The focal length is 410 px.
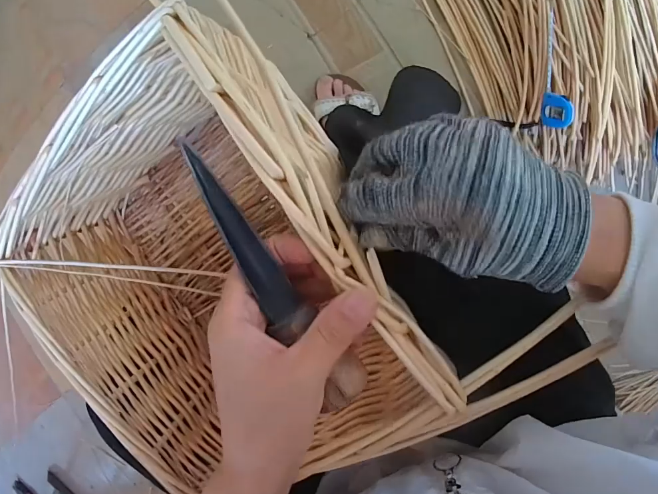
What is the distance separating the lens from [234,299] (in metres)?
0.196

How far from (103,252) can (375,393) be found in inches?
11.61

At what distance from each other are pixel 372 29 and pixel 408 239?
0.597 meters

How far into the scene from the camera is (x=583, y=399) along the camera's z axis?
0.266m

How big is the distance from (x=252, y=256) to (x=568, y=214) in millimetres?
151

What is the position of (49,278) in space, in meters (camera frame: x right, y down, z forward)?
(-0.246, 0.020, 0.295)

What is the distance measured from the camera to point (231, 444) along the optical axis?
0.180m

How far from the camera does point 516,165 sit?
0.517ft

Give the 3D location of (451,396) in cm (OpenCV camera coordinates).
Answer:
(6.8, 8.3, 21.0)

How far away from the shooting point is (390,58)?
653 millimetres

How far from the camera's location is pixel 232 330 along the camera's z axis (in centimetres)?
18.6

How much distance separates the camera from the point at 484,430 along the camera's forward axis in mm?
270

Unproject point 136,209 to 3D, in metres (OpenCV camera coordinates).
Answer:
(-0.208, -0.043, 0.404)

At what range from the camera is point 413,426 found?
218 mm

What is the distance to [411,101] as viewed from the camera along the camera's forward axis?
0.399 m
